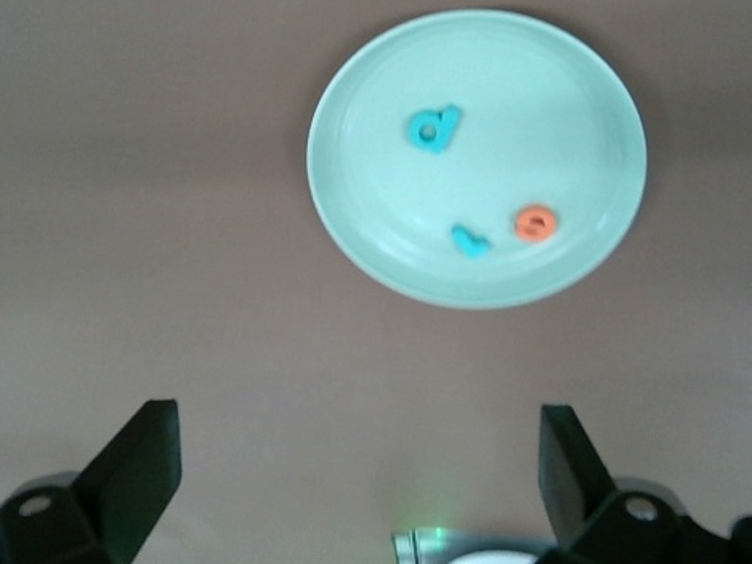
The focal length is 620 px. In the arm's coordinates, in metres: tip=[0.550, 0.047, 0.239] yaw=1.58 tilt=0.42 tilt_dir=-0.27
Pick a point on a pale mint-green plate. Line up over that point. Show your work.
Pale mint-green plate: pixel (550, 133)
Spot straight below the gripper: (431, 95)
Error right in the image: about 0.071 m
Error up in the image: about -0.022 m
Image right, in the arm's axes = (cos(yaw), sin(yaw)) = (cos(1.58), sin(1.58)) = (-0.009, 1.000)
Image up, in the arm's axes = (-sin(yaw), cos(yaw)) = (-1.000, -0.009)
Move = error right * image right + error up * image up = 0.071 * (-0.009, 1.000) + (-0.022) * (-1.000, -0.009) = (0.021, 0.071) m
Target = tip + move = (0.550, 0.047) + (0.021, 0.071) = (0.571, 0.118) m
Distance to move = sqrt(0.021^2 + 0.071^2) = 0.074 m
Lined up already (within 0.02 m)? 0.074 >= 0.02, so no
